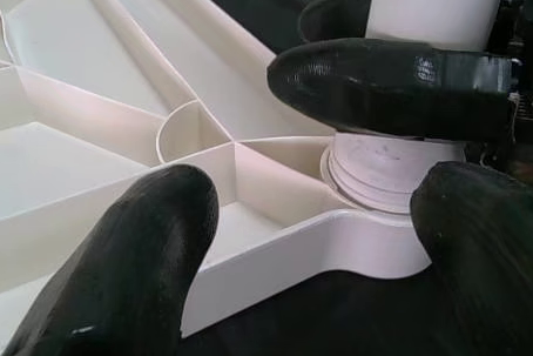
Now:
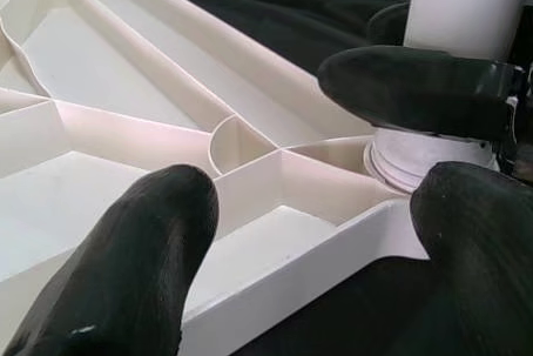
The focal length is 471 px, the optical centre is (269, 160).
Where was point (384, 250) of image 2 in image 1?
[330, 263]
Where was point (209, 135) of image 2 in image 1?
[164, 119]
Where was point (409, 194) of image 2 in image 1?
[359, 204]
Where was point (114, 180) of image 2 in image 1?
[68, 156]
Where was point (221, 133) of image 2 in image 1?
[178, 118]
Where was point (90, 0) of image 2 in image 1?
out of view
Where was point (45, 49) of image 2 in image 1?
[34, 15]
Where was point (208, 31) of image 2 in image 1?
[197, 11]
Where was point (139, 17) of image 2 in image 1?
out of view
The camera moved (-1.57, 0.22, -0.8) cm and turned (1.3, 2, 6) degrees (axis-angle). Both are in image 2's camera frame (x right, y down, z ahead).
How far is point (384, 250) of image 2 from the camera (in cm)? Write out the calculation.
Match in image 1: (330, 263)
Lens distortion: small
Corrected for the turn = (330, 263) rotated by (-1.3, -2, -6) degrees = (325, 268)
Disparity in x = 325 - 384 = -59 px
Pixels from centre = 325 - 269 = 56 px
Depth = (focal length · move right - pixels from centre · move ahead) / disparity = (471 · (-1.57) - 56 · (-0.8)) / (-59) = (-739.47 - (-44.8)) / (-59) = -694.67 / (-59) = 11.8 cm
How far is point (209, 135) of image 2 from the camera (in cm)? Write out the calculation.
Match in image 1: (164, 119)
Lens distortion: small
Corrected for the turn = (164, 119) rotated by (-1.3, -2, -6) degrees = (144, 142)
Disparity in x = 144 - 209 = -65 px
Pixels from centre = 144 - 269 = -125 px
Depth = (focal length · move right - pixels from centre · move ahead) / disparity = (471 · (-1.57) - (-125) · (-0.8)) / (-65) = (-739.47 - 100) / (-65) = -839.47 / (-65) = 12.9 cm
